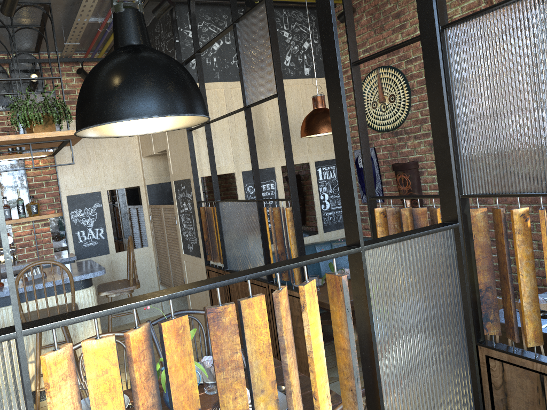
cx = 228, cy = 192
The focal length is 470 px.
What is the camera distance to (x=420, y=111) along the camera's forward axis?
163 inches

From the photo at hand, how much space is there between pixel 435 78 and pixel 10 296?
110cm

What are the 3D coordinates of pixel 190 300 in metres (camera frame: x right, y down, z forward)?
(-0.40, 1.13, 4.94)

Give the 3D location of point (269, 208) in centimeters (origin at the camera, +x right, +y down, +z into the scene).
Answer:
(28, 11, 320)

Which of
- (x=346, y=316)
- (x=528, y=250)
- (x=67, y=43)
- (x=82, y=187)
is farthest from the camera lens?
(x=82, y=187)

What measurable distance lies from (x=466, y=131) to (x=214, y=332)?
1383 millimetres

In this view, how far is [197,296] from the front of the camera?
187 inches

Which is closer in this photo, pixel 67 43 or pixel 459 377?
pixel 459 377

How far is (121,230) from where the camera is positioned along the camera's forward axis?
576 cm

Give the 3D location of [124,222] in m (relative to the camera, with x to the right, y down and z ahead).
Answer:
(-1.28, 0.36, 5.78)

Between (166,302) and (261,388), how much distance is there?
509 cm

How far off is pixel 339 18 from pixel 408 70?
84 cm

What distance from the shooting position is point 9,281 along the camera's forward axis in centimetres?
76

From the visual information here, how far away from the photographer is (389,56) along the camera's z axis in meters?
4.37

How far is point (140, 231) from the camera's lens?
5.87m

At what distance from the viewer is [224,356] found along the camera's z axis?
948 mm

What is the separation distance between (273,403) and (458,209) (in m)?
0.68

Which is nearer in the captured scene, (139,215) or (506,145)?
(506,145)

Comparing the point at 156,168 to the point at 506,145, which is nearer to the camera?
the point at 506,145

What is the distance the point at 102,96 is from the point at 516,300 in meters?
3.48

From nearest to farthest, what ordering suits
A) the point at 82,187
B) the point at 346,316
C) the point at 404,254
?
the point at 346,316, the point at 404,254, the point at 82,187

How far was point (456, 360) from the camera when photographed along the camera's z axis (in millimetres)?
1230

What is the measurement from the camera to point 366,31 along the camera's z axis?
4584 mm
